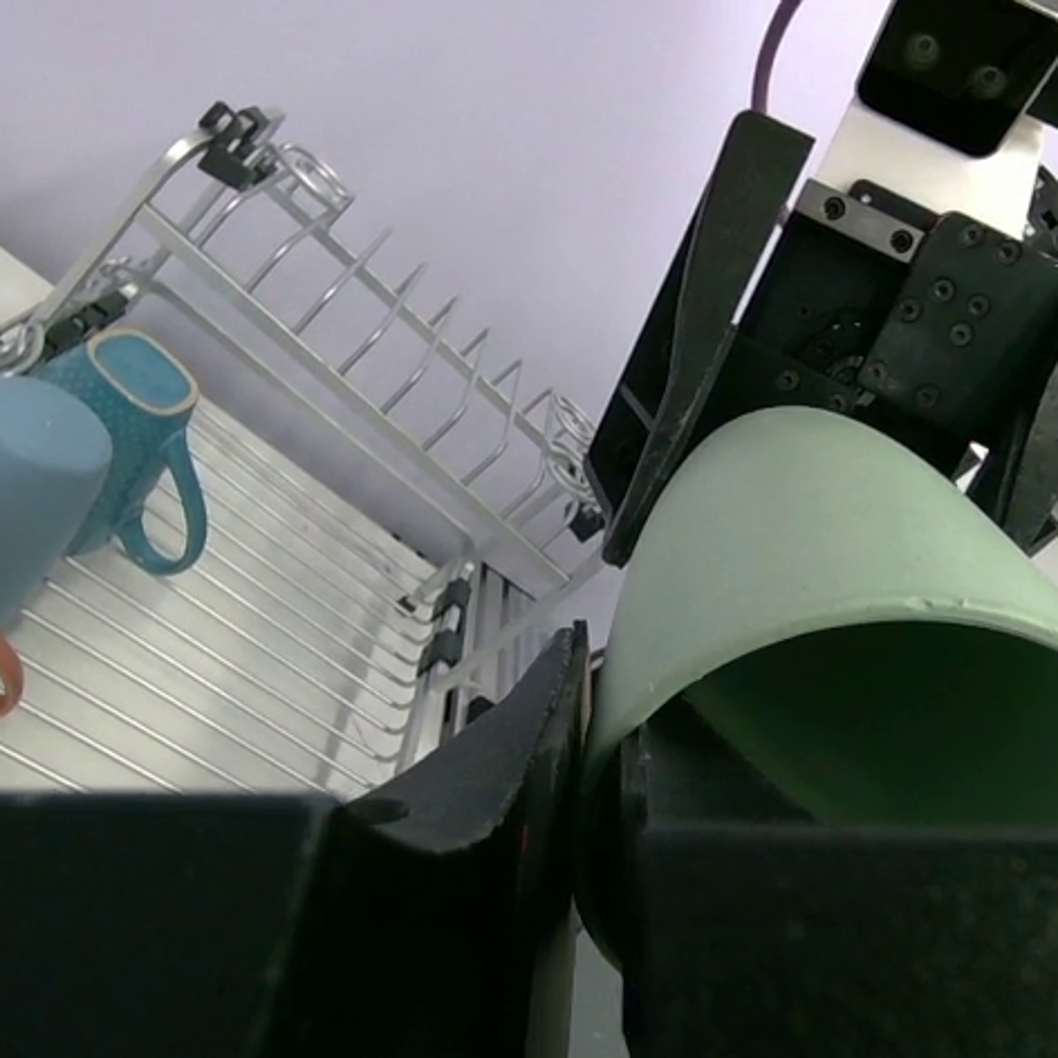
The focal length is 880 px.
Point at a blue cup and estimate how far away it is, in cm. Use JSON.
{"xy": [122, 375], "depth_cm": 41.2}
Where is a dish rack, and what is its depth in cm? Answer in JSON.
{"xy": [317, 655], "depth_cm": 61.7}
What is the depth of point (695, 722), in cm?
10.2
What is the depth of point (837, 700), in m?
0.16
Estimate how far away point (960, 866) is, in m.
0.03
